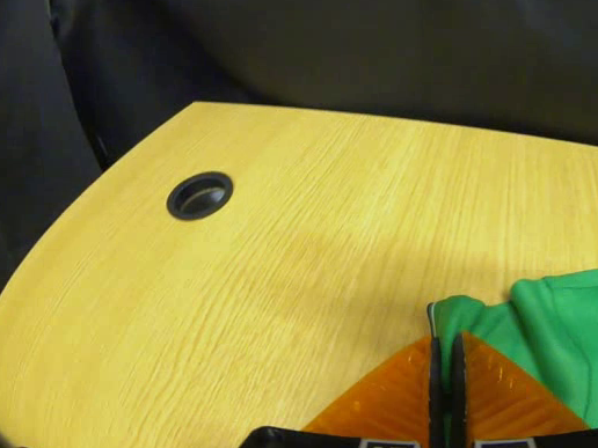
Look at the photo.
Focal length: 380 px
I'm wondering how far the surface at (x=283, y=435) is from the wooden table near (x=267, y=267).
[1] 22.0 cm
[2] 13.2 cm
Answer:
2
depth of the surface at (x=281, y=322)
[1] 81.8 cm
[2] 18.0 cm
[3] 38.4 cm
[4] 174.1 cm
Answer:
2
Compute the norm of the vector from the surface at (x=335, y=170) to the surface at (x=281, y=322).
[1] 6.2 cm
[2] 1.5 cm
[3] 3.0 cm
[4] 12.5 cm
Answer:
4
Which is closer to the camera if you compare the wooden table near (x=267, y=267) and the surface at (x=335, y=170)?
[1] the surface at (x=335, y=170)
[2] the wooden table near (x=267, y=267)
Answer:
2
how about the surface at (x=507, y=109), is it farther than 38 cm from the camera
[1] Yes
[2] No
Answer:
2
What's the distance to the surface at (x=383, y=173) from the camera position?
[1] 2.9 cm
[2] 5.9 cm
[3] 11.9 cm
[4] 24.0 cm
Answer:
4
What is the distance between the camera and the surface at (x=283, y=435)?
[1] 1.8 cm
[2] 7.8 cm
[3] 16.3 cm
[4] 3.8 cm
Answer:
2
